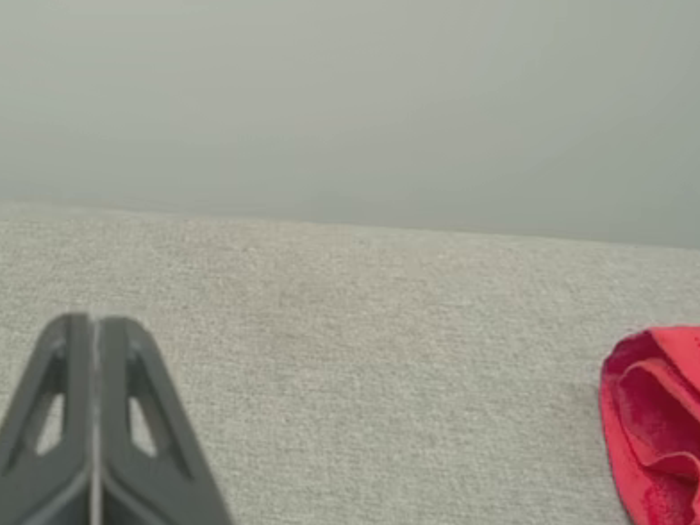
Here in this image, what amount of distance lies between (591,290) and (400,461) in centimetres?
18.1

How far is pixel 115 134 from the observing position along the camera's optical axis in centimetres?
69.3

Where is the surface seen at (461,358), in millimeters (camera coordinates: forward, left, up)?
(391, -42, -39)

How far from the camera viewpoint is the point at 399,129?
2.348 feet

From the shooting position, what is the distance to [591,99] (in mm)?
721

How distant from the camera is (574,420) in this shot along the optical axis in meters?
0.367

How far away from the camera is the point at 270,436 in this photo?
321mm

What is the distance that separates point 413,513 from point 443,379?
0.259ft

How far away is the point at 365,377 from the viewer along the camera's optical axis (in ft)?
1.197

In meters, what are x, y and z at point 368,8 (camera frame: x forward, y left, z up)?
(0.666, -0.011, 0.183)

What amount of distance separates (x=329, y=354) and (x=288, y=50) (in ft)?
1.183

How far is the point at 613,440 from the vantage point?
35.7 centimetres

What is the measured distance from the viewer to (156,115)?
0.689 meters

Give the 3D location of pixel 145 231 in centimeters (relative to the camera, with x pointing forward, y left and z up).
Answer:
(45.3, 10.4, 1.6)

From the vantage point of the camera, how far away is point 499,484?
0.326 m
